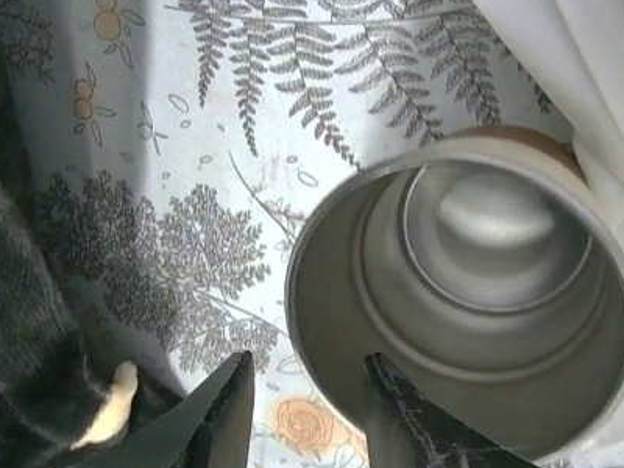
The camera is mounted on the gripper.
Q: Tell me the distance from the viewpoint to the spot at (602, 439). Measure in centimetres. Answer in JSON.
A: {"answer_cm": 20.6}
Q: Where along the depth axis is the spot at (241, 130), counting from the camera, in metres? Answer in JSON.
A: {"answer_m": 0.234}
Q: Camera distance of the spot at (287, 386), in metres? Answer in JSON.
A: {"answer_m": 0.261}
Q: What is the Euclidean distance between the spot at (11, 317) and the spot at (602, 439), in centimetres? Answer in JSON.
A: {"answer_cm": 20.8}
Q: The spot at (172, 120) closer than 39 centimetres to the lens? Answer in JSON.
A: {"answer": true}
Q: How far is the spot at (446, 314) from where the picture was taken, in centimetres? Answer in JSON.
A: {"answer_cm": 18.6}
